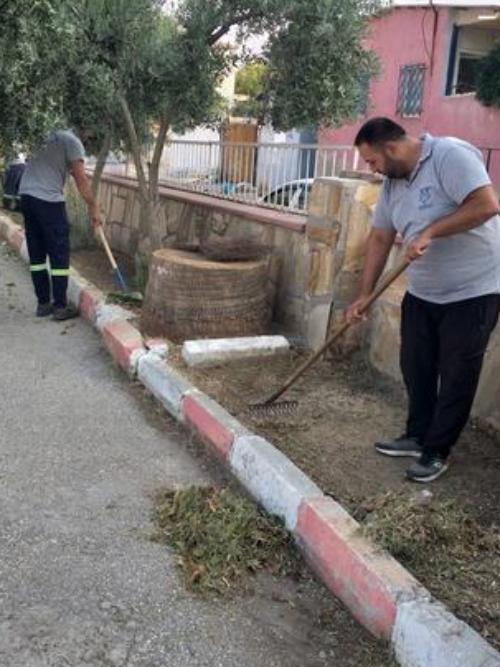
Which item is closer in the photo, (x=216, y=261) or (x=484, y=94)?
(x=216, y=261)

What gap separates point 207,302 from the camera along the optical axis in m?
6.04

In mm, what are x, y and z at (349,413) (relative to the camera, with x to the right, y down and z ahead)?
(574, 468, 4883)

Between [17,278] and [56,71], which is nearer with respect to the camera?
[56,71]

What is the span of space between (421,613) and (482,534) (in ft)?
2.86

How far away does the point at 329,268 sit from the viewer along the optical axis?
19.2 ft

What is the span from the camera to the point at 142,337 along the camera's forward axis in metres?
6.10

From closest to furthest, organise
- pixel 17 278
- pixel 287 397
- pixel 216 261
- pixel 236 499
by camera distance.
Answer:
pixel 236 499 < pixel 287 397 < pixel 216 261 < pixel 17 278

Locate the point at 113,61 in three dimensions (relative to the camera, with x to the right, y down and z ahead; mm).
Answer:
(-1162, -2296, 7056)

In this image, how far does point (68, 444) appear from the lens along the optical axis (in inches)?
173

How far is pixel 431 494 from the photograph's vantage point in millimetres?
3783

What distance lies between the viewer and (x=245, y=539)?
338cm

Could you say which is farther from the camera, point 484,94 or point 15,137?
point 484,94

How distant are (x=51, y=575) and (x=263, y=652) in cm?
87

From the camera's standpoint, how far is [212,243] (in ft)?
22.0

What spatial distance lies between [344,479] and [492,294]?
42.7 inches

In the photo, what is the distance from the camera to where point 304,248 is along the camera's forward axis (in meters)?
6.31

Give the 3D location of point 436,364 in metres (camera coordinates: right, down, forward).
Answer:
(0.91, 0.15, 4.13)

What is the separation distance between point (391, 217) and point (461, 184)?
50 centimetres

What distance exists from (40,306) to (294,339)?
256 centimetres

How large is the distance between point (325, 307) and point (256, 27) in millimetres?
2857

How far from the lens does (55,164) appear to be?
7.20 m

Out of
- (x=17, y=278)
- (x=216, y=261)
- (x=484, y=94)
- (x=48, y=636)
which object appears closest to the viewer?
(x=48, y=636)
